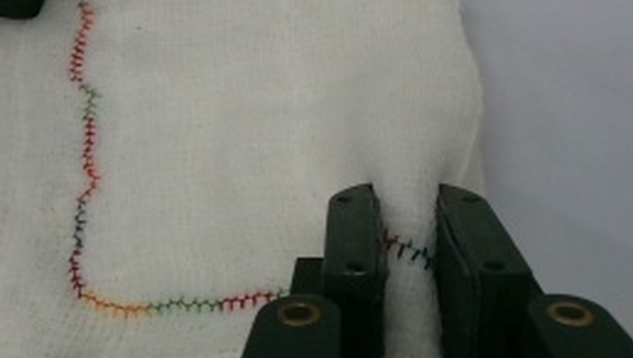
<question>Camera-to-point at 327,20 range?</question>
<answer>Around 0.150m.</answer>
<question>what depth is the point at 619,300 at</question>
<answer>0.112m, roughly.</answer>
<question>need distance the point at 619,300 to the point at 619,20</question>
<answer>Roughly 0.086m in a straight line.</answer>
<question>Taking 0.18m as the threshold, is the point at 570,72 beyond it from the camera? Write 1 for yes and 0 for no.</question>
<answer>0</answer>
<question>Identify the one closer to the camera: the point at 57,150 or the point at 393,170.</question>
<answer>The nearer one is the point at 393,170.</answer>
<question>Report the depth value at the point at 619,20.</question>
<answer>Maybe 0.151m.</answer>
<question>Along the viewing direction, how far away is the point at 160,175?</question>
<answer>0.134m.</answer>
